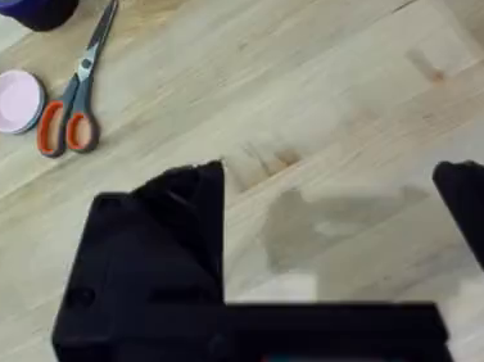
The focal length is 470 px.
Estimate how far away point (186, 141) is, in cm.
52.2
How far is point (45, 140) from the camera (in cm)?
55.9
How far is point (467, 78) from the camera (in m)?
0.460
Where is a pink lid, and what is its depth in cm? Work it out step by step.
Location: (14, 96)
Edges: (13, 69), (13, 132)
Apparent size = 132 − 69 = 63 px
Actual size ≈ 7.9 cm
Depth = focal length × actual size ÷ apparent size = 470 × 7.9 ÷ 63 = 58.9 cm
